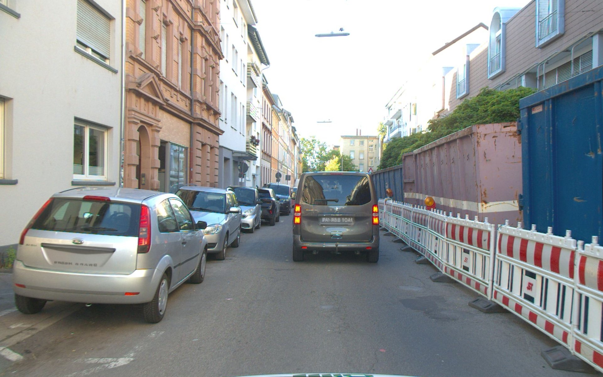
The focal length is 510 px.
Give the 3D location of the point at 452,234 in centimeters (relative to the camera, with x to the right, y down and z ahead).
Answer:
(250, 80, 866)

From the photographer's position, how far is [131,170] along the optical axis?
1445 cm

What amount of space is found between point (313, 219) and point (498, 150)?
3.74 metres

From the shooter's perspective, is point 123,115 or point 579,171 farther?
point 123,115

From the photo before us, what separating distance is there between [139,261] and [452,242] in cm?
529

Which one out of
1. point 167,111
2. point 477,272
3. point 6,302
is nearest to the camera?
point 6,302

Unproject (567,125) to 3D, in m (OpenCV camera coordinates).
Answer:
(2.66, -0.59, 5.18)

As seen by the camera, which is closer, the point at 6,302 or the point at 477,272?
the point at 6,302

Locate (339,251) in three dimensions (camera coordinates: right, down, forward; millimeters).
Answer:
(657, 1228, 9963)

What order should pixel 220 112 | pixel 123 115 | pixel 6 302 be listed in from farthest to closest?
pixel 220 112, pixel 123 115, pixel 6 302

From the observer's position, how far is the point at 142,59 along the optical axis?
15.0 meters

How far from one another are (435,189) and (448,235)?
3.35 meters

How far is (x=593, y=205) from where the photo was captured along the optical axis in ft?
15.6

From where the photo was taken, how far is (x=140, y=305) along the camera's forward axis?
19.4 ft

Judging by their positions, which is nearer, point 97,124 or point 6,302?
point 6,302

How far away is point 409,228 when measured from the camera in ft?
45.8

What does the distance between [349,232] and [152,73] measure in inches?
370

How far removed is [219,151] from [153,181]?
1042 cm

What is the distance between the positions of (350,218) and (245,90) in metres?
28.6

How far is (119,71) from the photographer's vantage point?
45.7 ft

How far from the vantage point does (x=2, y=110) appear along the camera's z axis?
916 centimetres

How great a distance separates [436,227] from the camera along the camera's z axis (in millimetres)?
10332

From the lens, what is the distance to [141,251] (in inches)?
215
